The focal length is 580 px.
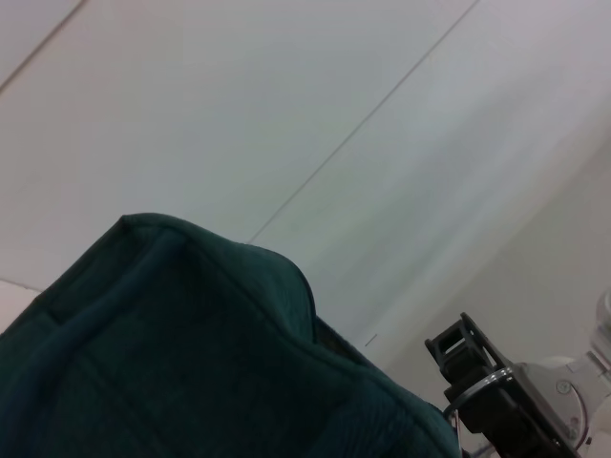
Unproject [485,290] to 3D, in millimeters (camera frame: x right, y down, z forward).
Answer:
(520, 165, 1633)

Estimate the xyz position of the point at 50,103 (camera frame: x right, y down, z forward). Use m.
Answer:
(-0.174, -0.090, 0.410)

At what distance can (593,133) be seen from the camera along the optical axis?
1.474 metres

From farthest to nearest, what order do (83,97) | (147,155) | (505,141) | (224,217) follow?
1. (505,141)
2. (224,217)
3. (147,155)
4. (83,97)

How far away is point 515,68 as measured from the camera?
2.931ft

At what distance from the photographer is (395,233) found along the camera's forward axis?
3.298 ft

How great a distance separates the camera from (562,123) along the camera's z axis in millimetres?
1243

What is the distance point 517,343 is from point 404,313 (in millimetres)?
420

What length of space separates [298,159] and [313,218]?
133 millimetres

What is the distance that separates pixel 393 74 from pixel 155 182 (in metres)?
0.316

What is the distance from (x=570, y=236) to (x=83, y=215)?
1443 mm

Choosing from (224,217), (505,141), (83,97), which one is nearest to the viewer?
(83,97)

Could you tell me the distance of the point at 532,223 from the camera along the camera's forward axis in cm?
163.8

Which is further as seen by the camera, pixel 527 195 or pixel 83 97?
pixel 527 195

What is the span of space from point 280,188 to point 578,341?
3.979 feet

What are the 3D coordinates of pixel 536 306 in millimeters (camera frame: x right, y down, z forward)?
(644, 205, 1596)

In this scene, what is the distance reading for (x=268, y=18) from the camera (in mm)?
495

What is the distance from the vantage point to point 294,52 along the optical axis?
0.543 m

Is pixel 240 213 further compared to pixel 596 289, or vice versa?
pixel 596 289

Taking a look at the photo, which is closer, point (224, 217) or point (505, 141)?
point (224, 217)

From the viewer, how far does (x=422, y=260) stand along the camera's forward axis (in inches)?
47.46

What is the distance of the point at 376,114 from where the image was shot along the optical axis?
0.714 m

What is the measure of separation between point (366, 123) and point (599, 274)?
3.758 feet
